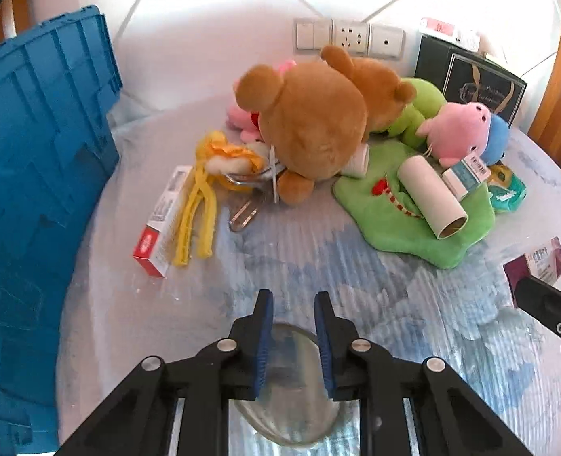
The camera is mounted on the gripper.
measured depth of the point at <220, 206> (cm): 29.7
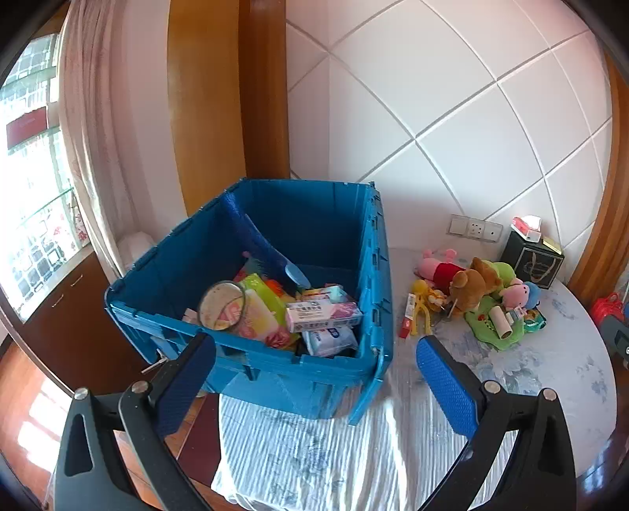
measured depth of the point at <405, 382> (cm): 48.6
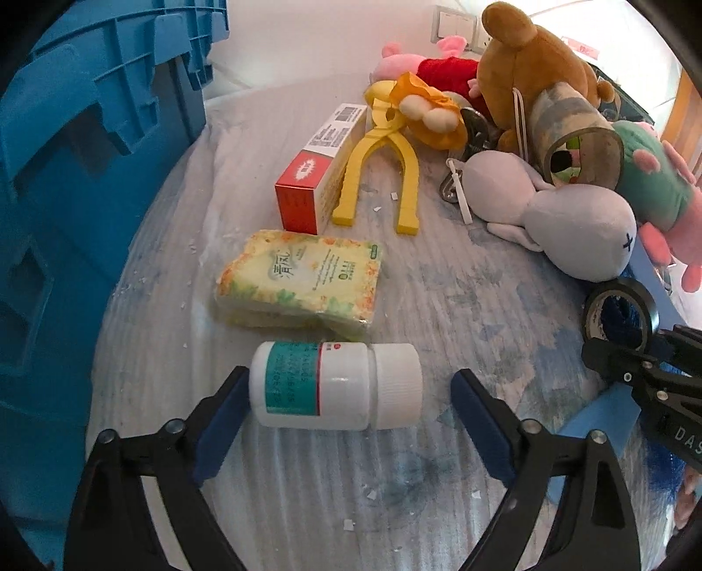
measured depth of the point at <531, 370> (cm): 11.5
